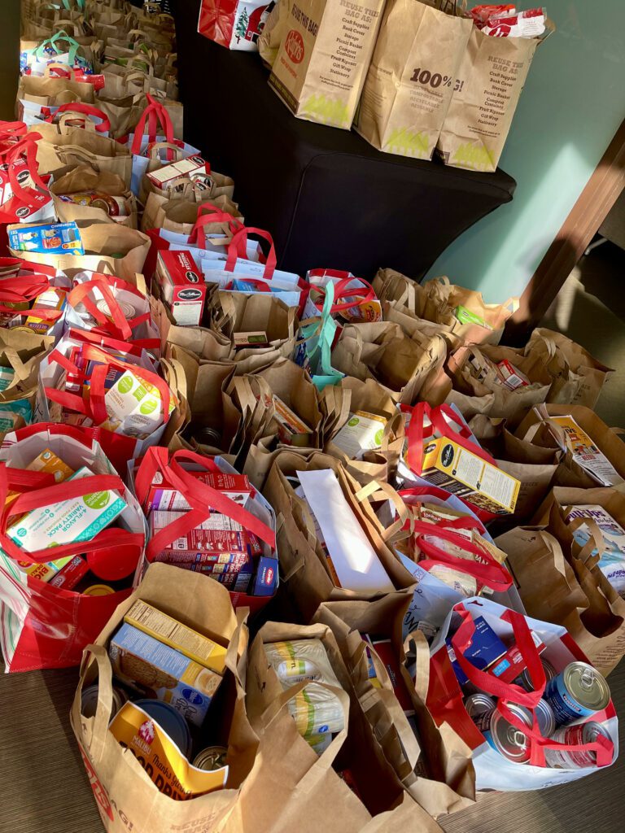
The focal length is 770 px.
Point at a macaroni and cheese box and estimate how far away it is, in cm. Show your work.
Location: (163, 672)
Opposite edges: (111, 638), (210, 702)
Span in the image = sqrt((210 - 111)^2 + (702 - 638)^2) = 118 px
Real span: about 17.0 cm
Depth = focal length * real span / span in the image = 770 * 17.0 / 118 = 110.9 cm
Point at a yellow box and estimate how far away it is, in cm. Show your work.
Location: (177, 635)
Opposite edges: (130, 609), (225, 663)
Span in the image = sqrt((225 - 130)^2 + (663 - 609)^2) = 109 px
Real span: about 16.0 cm
Depth = focal length * real span / span in the image = 770 * 16.0 / 109 = 113.0 cm
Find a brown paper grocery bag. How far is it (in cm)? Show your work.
Location: (385, 715)
Opposite edges: (351, 601), (453, 811)
Span in the image = sqrt((453 - 351)^2 + (811 - 601)^2) = 233 px
Real span: about 33.6 cm
Depth = focal length * real span / span in the image = 770 * 33.6 / 233 = 111.0 cm
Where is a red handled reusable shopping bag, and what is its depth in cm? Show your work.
Location: (510, 696)
Opposite edges: (452, 610), (566, 782)
Span in the image = sqrt((566 - 452)^2 + (782 - 610)^2) = 206 px
Real span: about 32.8 cm
Depth = focal length * real span / span in the image = 770 * 32.8 / 206 = 122.6 cm
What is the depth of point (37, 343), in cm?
145.5
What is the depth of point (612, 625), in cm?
140.8
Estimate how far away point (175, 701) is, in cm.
112.7
